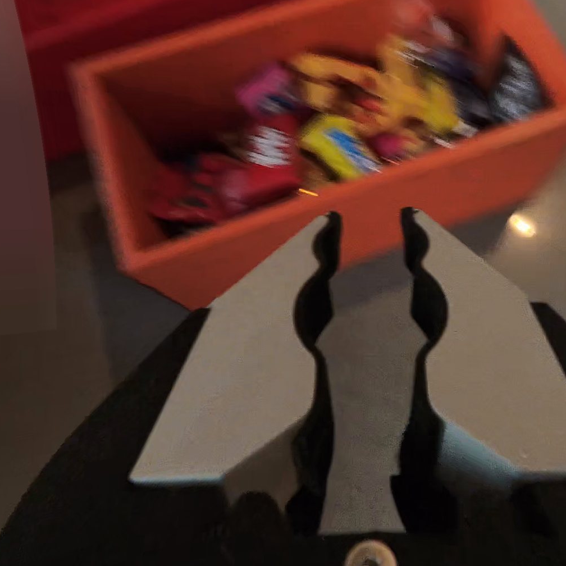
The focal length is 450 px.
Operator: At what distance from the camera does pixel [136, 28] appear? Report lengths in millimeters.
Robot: Its depth is about 284mm.
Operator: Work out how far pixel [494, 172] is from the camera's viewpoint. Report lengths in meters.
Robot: Roughly 0.238m from the viewpoint.
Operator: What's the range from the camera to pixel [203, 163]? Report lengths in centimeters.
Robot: About 29.4cm from the camera.
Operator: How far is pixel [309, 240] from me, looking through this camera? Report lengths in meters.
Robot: Maybe 0.119m.
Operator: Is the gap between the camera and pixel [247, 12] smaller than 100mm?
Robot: no
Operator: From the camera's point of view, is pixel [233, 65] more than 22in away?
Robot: no
